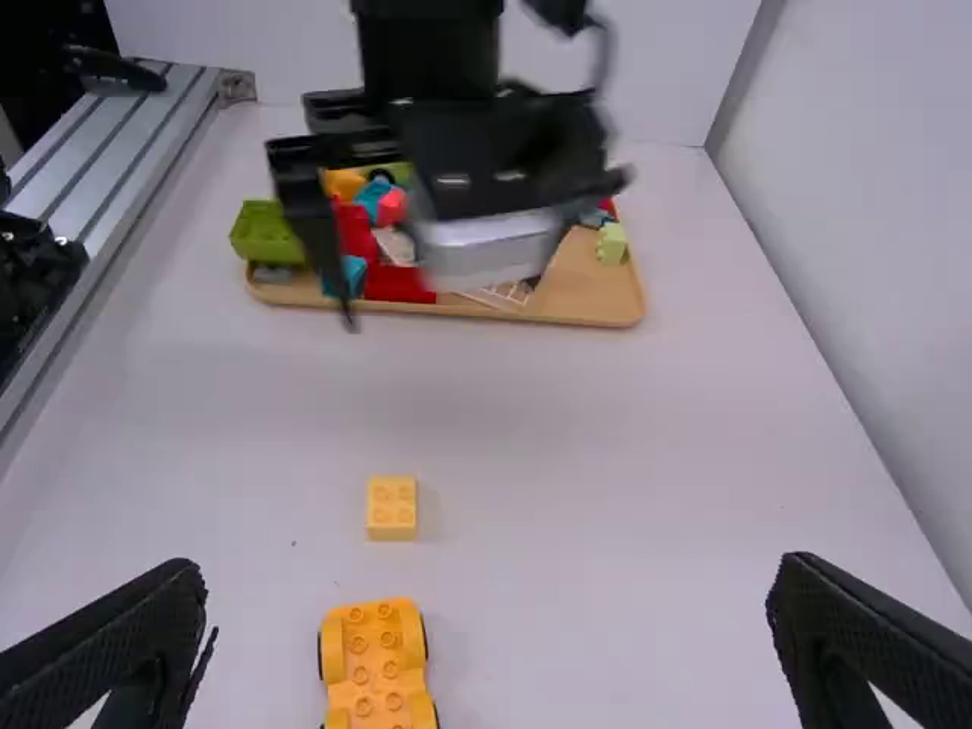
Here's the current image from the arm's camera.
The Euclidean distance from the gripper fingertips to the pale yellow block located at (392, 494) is 0.32 m.
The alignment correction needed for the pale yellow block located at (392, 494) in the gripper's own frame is 0.07 m left and 0.18 m down.
